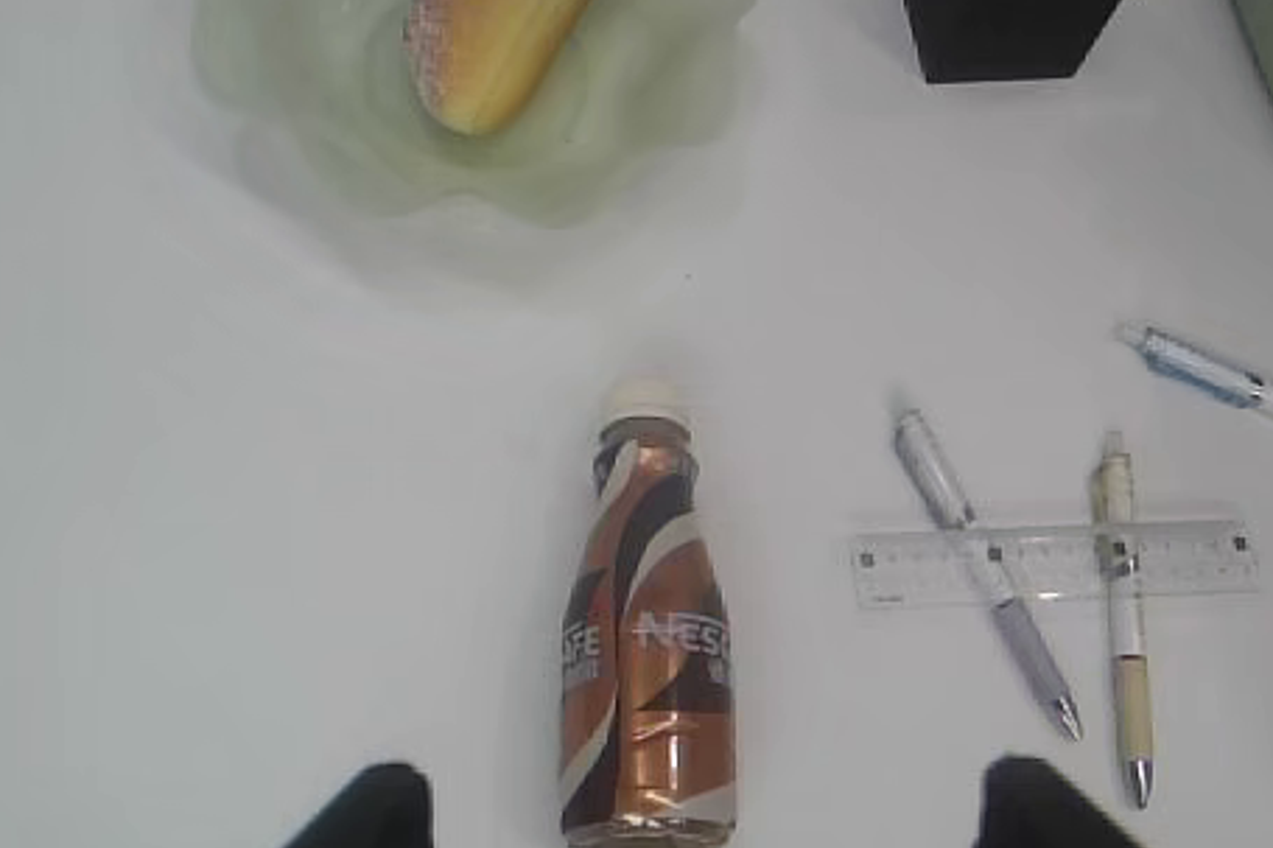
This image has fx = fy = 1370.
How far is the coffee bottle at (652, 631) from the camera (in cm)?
44.8
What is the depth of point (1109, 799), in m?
0.498
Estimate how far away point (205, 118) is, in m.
0.548
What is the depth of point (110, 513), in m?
0.484
